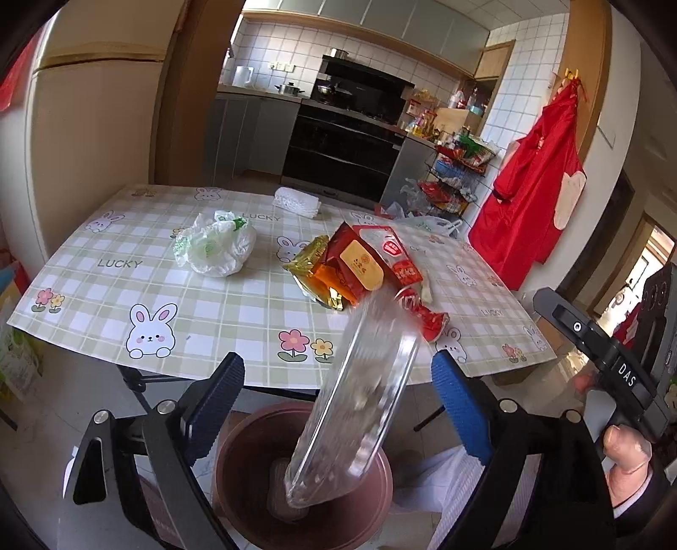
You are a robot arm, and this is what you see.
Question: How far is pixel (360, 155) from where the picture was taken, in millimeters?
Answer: 2050 millimeters

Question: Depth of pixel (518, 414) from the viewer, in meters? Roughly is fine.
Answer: 0.06 meters

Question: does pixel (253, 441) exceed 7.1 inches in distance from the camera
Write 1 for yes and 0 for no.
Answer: 1

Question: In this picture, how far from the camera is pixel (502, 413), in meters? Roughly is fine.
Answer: 0.07 meters

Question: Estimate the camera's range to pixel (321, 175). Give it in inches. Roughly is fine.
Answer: 86 inches

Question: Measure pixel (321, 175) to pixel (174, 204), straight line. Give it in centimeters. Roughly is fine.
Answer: 183 centimeters

